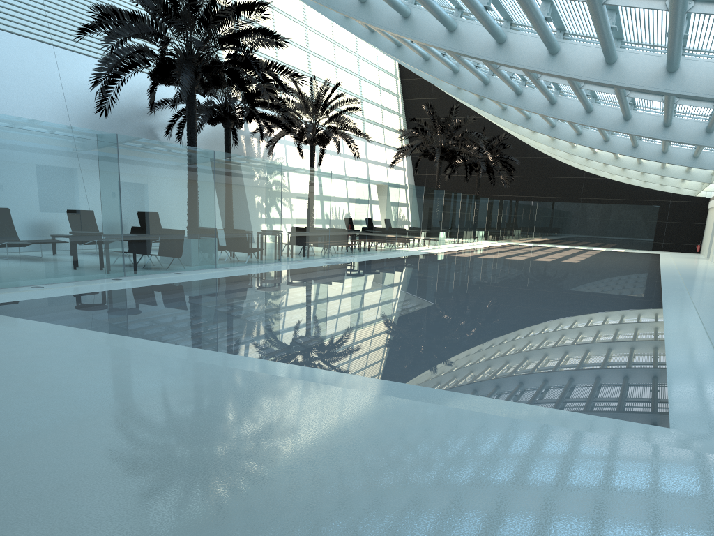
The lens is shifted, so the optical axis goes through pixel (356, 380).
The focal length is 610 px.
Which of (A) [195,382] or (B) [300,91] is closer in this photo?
(A) [195,382]

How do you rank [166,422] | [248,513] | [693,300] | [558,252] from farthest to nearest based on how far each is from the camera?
[558,252] → [693,300] → [166,422] → [248,513]

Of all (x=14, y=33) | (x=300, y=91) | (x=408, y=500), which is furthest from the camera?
(x=300, y=91)

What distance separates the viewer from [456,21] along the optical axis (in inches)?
432

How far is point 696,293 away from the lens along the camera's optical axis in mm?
14126

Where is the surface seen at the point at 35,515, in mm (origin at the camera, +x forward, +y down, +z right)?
(2870, 633, -1516)

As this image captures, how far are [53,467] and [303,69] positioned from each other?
3131 centimetres

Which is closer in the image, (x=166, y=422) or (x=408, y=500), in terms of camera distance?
(x=408, y=500)

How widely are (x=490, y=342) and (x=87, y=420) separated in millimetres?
5007

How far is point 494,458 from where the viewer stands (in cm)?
382

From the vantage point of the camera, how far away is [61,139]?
10.3 m

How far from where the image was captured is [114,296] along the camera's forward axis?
32.1 feet

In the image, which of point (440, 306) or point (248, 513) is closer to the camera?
point (248, 513)

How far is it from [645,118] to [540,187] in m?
25.7

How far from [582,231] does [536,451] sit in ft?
124

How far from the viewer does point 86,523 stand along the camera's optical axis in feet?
9.27

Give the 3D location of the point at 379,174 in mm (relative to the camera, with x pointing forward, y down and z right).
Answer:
(37902, -12900, 1413)

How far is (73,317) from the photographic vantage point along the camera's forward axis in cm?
796

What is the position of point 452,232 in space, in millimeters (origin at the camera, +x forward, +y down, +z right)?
(30764, -7507, 4817)

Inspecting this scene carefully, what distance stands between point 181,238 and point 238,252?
210cm

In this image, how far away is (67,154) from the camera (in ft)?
34.3

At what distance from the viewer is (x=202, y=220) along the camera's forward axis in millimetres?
13811

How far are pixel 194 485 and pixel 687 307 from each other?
11321mm
